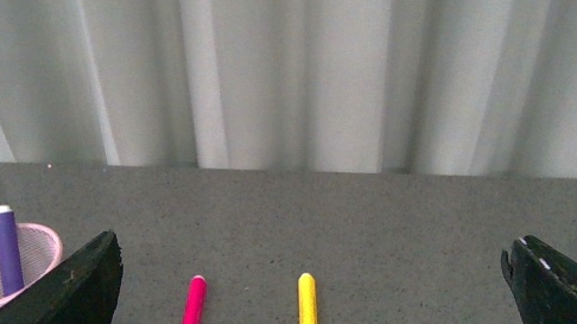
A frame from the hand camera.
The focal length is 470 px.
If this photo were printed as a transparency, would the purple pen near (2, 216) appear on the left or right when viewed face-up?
left

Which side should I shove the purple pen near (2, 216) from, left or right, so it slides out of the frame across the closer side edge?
right

